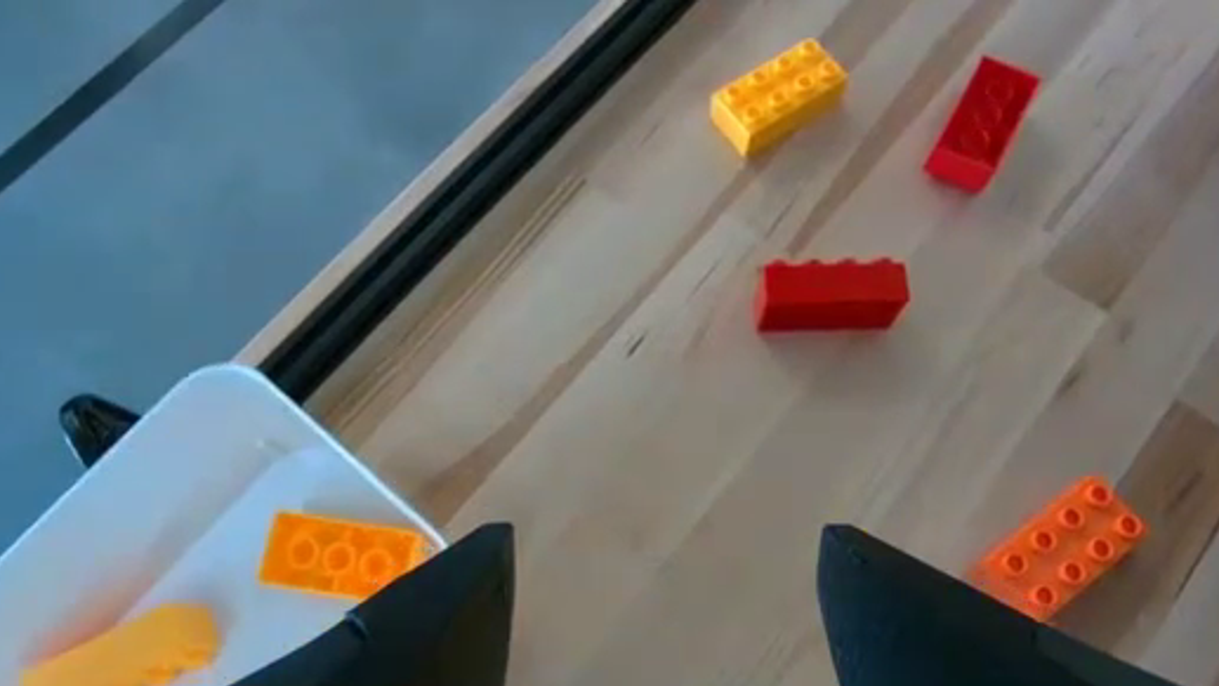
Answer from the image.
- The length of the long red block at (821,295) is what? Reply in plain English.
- The estimate for the length of the long red block at (821,295) is 0.066m.
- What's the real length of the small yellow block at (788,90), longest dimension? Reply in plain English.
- At its longest, the small yellow block at (788,90) measures roughly 0.066m.
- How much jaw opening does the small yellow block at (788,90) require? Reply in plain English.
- A grasp on the small yellow block at (788,90) requires a jaw opening of about 0.036m.
